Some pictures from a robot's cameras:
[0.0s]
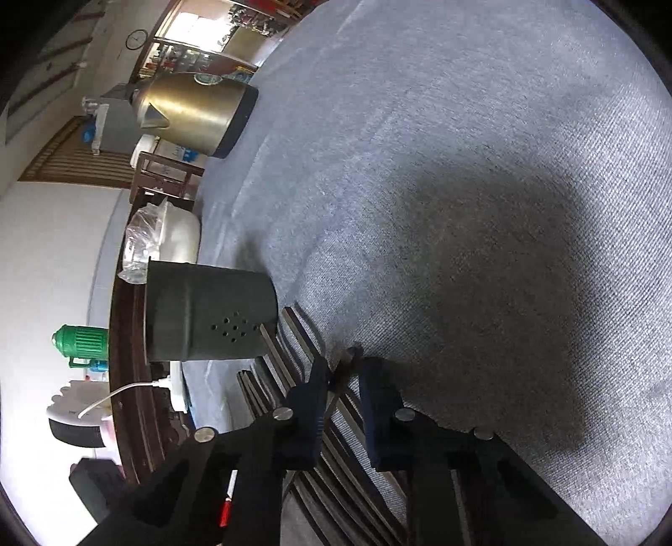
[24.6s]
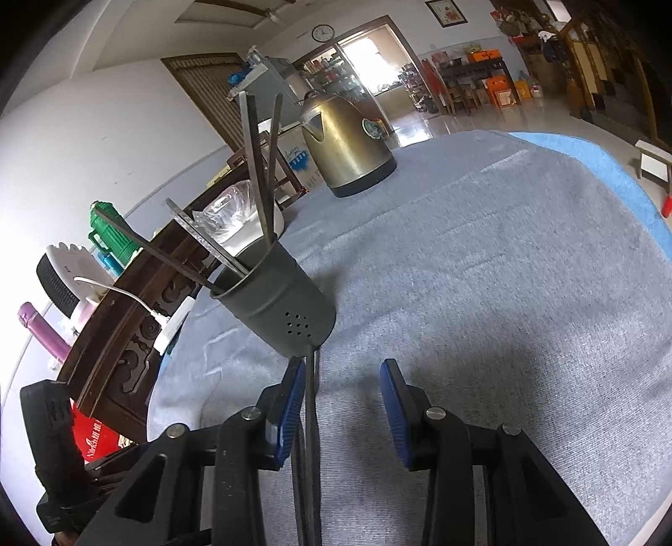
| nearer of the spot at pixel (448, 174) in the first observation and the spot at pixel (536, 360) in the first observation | The spot at pixel (536, 360) in the first observation |
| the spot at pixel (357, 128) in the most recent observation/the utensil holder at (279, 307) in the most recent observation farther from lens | The spot at pixel (357, 128) in the most recent observation |
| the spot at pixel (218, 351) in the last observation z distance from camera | 35.1 centimeters |
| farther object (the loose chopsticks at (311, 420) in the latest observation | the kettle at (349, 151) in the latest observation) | The kettle |
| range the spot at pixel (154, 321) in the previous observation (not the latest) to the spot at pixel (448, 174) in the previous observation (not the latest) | 17.4 centimeters |
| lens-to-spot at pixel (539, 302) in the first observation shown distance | 6.7 centimeters |
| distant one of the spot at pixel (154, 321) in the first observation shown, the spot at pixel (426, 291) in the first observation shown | The spot at pixel (154, 321) in the first observation shown |
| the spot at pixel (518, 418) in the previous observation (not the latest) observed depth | 6.7 centimeters |
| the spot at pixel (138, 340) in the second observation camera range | 47.2 centimeters |
